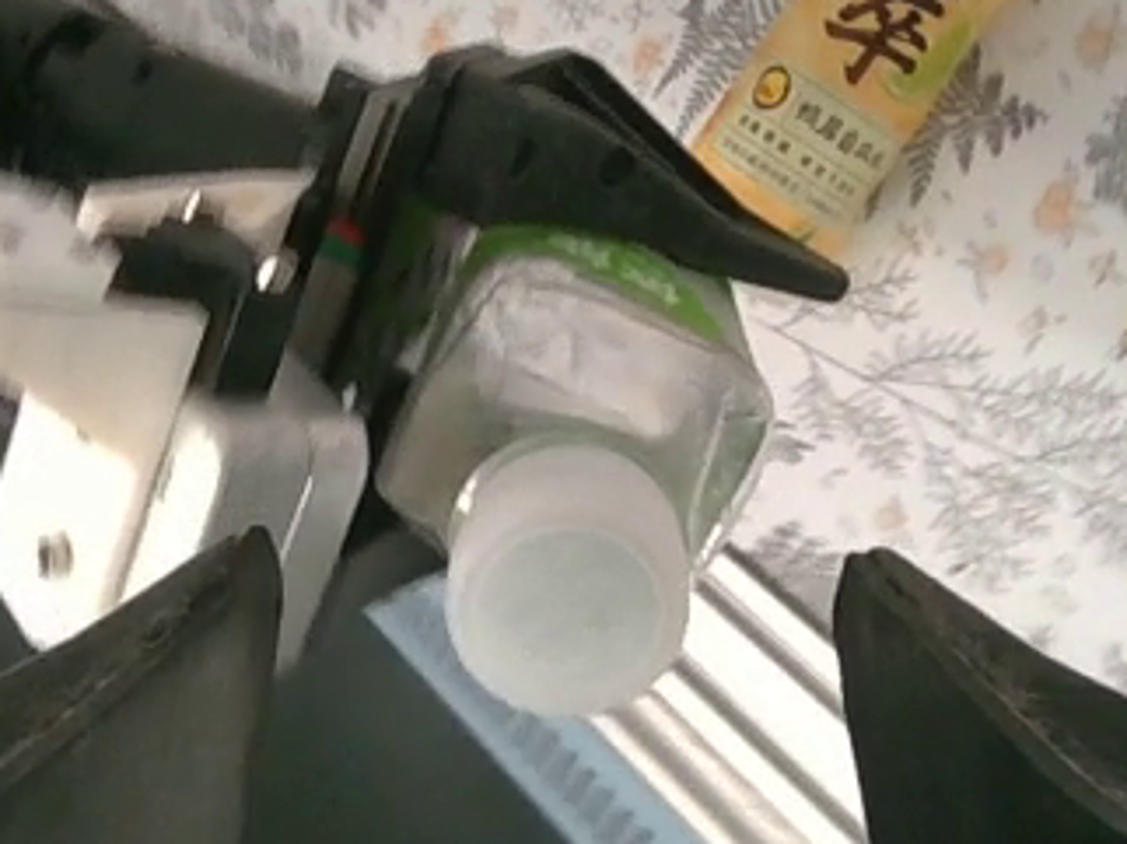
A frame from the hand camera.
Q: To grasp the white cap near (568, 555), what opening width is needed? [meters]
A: 0.04 m
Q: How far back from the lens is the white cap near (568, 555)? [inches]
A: 8 in
